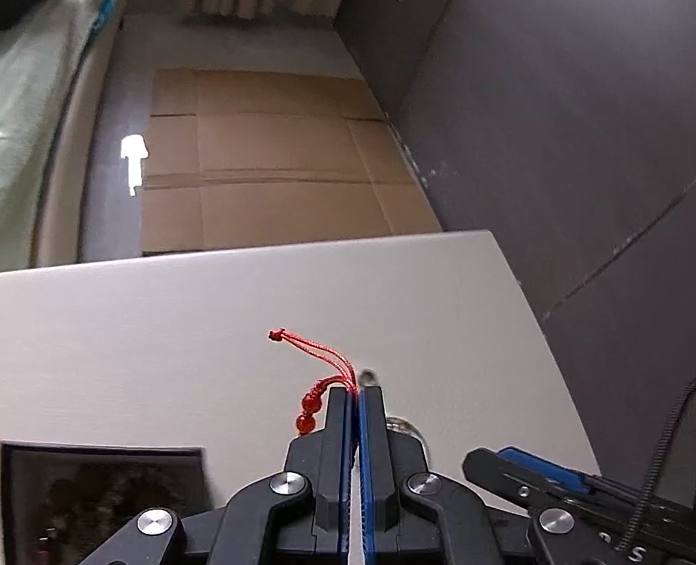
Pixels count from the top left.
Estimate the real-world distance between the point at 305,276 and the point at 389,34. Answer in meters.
1.139 m.

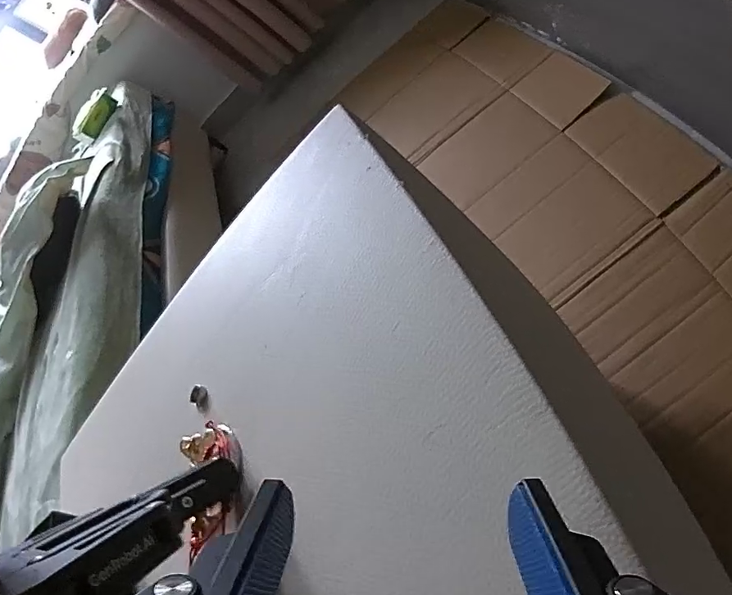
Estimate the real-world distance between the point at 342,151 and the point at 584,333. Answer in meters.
0.441 m.

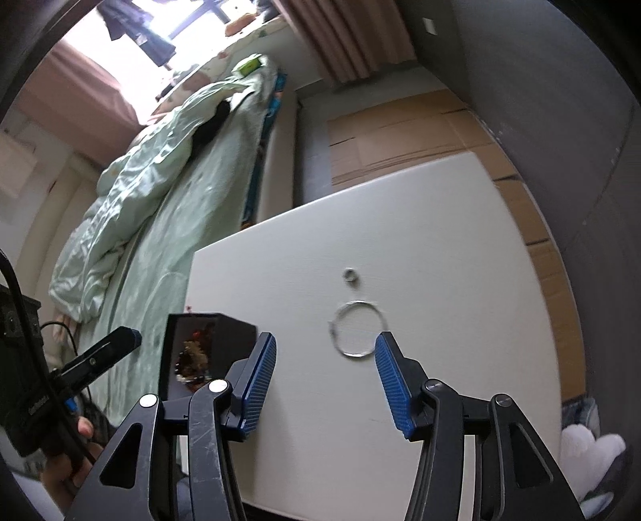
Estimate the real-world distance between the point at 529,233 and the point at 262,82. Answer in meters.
1.143 m.

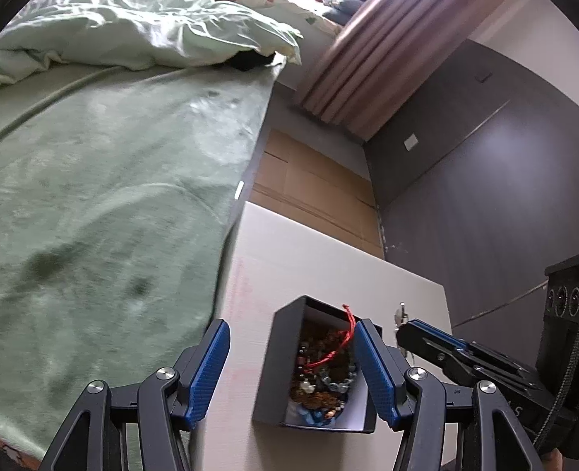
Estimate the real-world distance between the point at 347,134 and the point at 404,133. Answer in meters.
0.487 m.

